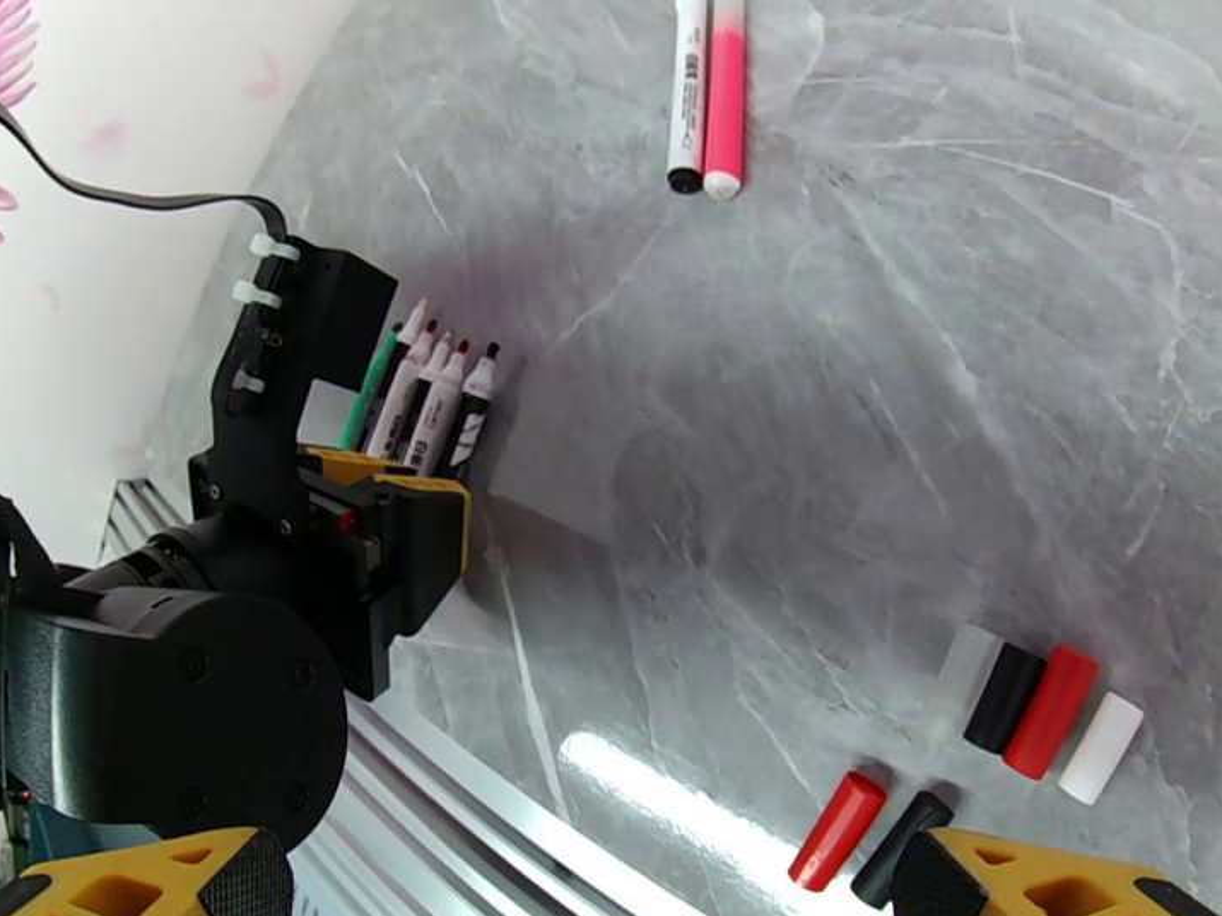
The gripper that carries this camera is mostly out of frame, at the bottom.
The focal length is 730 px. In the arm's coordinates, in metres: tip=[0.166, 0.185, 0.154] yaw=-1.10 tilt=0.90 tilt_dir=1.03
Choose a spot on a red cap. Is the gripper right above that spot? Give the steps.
Red cap: at (860, 798)
Spot straight below the gripper: (850, 774)
Offset right in the picture ≈ 0.005 m
Offset up in the picture ≈ -0.008 m
Picture right, in the arm's axes = (cos(yaw), sin(yaw)) = (cos(-1.10), sin(-1.10)) = (0.454, -0.891)
Picture up, in the arm's axes = (-sin(yaw), cos(yaw)) = (0.891, 0.454)
Move = offset right × picture right + offset up × picture up = 0.005 × (0.454, -0.891) + (-0.008) × (0.891, 0.454) = (-0.005, -0.008) m
New position = tip + move = (0.166, 0.185) + (-0.005, -0.008) = (0.161, 0.177) m
Distance to move = √((-0.005)² + (-0.008)²) = 0.009 m
Lined up (within 0.02 m)? 0.009 < 0.02, so yes
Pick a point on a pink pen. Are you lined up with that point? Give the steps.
Pink pen: at (723, 168)
Spot straight below the gripper: (850, 774)
Offset right in the picture ≈ -0.023 m
Offset up in the picture ≈ 0.230 m
Picture right, in the arm's axes = (cos(yaw), sin(yaw)) = (cos(-1.10), sin(-1.10)) = (0.454, -0.891)
Picture up, in the arm's axes = (-sin(yaw), cos(yaw)) = (0.891, 0.454)
Move = offset right × picture right + offset up × picture up = -0.023 × (0.454, -0.891) + 0.230 × (0.891, 0.454) = (0.194, 0.125) m
New position = tip + move = (0.166, 0.185) + (0.194, 0.125) = (0.360, 0.310) m
Distance to move = √(0.194² + 0.125²) = 0.231 m
Lined up (within 0.02 m)? 0.231 ≥ 0.02, so no
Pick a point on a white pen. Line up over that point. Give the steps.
White pen: at (433, 424)
Spot straight below the gripper: (850, 774)
Offset right in the picture ≈ -0.179 m
Offset up in the picture ≈ 0.152 m
Picture right, in the arm's axes = (cos(yaw), sin(yaw)) = (cos(-1.10), sin(-1.10)) = (0.454, -0.891)
Picture up, in the arm's axes = (-sin(yaw), cos(yaw)) = (0.891, 0.454)
Move = offset right × picture right + offset up × picture up = -0.179 × (0.454, -0.891) + 0.152 × (0.891, 0.454) = (0.054, 0.228) m
New position = tip + move = (0.166, 0.185) + (0.054, 0.228) = (0.220, 0.413) m
Distance to move = √(0.054² + 0.228²) = 0.234 m
Lined up before the move (within 0.02 m)? 0.234 ≥ 0.02, so no
